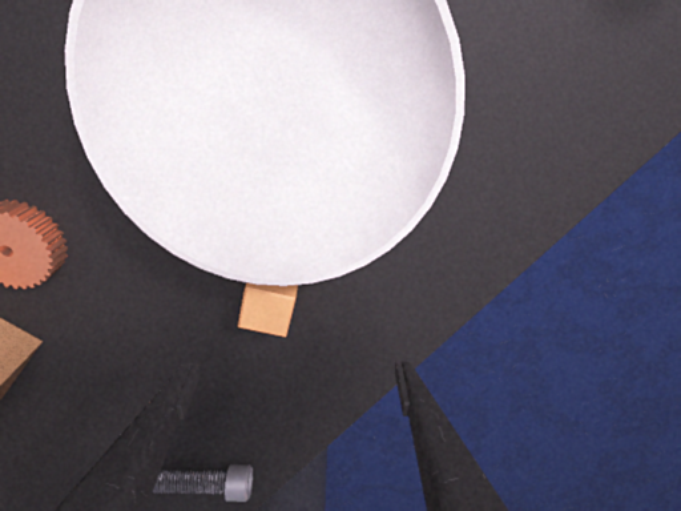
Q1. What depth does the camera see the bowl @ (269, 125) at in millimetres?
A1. 214

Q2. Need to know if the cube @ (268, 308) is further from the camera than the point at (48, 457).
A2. No.

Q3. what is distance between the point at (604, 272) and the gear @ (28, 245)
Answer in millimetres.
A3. 1135

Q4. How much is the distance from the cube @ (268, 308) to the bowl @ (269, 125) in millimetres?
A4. 95

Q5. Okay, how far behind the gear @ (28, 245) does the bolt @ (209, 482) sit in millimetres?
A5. 89

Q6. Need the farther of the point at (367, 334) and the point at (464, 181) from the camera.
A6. point at (367, 334)

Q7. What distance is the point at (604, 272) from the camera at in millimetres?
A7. 1037

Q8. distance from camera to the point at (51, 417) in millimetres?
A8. 314

